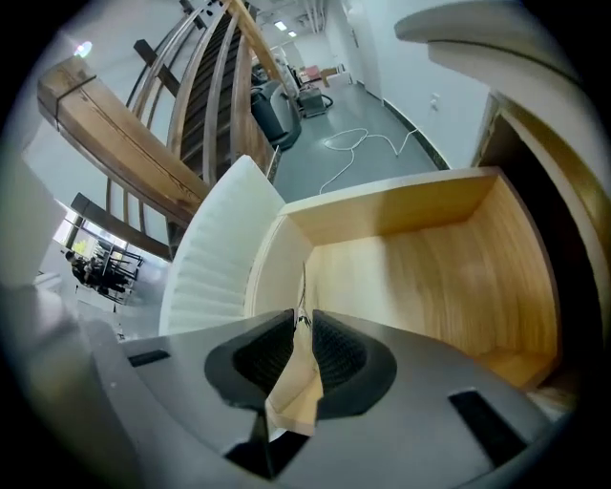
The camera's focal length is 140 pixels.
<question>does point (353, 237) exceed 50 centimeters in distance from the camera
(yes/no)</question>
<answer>No.</answer>
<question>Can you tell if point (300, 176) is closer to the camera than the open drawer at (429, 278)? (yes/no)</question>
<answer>No.</answer>
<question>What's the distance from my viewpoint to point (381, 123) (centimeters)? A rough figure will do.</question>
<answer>115</answer>
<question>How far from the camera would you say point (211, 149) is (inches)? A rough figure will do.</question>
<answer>22</answer>
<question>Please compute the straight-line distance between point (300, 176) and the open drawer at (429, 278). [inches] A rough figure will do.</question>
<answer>48</answer>
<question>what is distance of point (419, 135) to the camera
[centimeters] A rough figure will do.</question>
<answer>83</answer>
